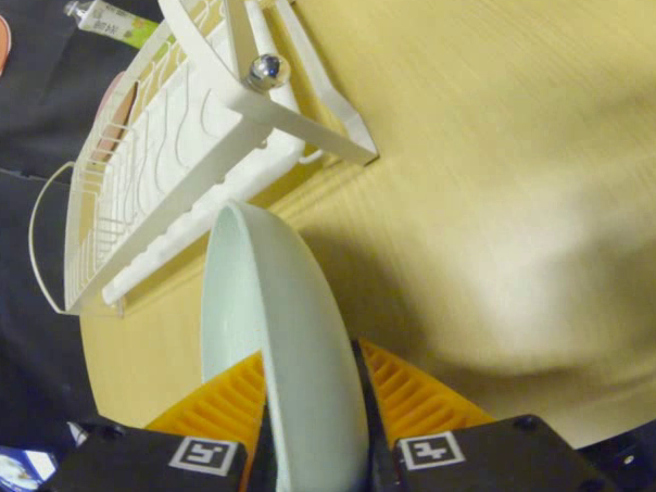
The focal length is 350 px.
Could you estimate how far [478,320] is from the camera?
14.1 centimetres

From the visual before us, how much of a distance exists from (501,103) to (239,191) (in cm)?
16.0

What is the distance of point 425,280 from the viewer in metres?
0.160

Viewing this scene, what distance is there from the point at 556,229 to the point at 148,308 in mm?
384

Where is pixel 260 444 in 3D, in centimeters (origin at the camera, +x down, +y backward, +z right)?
(6.2, -7.8, -1.7)

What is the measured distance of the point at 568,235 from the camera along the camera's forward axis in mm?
120

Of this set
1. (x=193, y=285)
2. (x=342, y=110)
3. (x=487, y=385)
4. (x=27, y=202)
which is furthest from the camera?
(x=27, y=202)

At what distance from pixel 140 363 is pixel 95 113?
785mm

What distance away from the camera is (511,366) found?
12.7 centimetres

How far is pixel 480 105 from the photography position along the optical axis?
0.152 meters

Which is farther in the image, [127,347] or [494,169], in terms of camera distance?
[127,347]

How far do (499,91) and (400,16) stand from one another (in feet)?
0.365

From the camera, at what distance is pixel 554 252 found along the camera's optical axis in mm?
124

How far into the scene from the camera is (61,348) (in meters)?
0.737

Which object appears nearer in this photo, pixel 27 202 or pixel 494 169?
pixel 494 169

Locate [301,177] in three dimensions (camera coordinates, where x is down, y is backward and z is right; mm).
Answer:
(-51, -225, -17)

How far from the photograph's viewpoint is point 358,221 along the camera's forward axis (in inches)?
7.48

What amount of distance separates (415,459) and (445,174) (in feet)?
0.466

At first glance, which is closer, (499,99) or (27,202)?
(499,99)

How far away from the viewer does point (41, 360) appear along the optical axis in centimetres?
67.8

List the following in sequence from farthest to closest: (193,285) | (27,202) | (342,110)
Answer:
(27,202)
(193,285)
(342,110)

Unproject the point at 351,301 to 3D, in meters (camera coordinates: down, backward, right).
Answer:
(0.034, -0.185, 0.012)

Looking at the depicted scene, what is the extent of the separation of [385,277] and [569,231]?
0.093m
